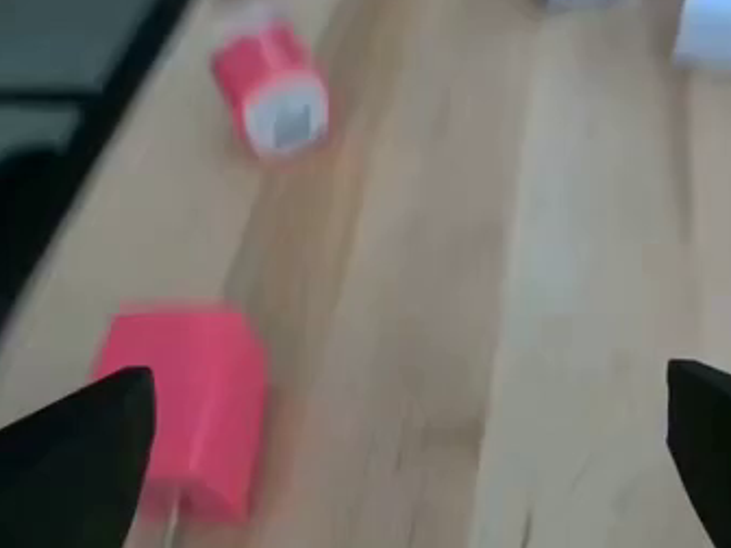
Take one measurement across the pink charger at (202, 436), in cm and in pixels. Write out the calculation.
Physical size ≈ 5.1 cm
Opposite edges: (160, 308), (231, 521)
Size in the image = √((231 − 160)² + (521 − 308)²) = 225 px
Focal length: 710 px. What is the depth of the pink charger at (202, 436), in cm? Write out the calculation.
Distance from the camera = focal length × physical size / size in the image = 710 × 5.1 / 225 = 16.1 cm
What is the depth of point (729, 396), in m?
0.09
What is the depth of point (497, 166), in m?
0.21
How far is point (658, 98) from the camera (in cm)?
21.1
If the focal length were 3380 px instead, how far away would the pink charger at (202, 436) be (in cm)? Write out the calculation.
Distance from the camera = focal length × physical size / size in the image = 3380 × 5.1 / 225 = 76.6 cm
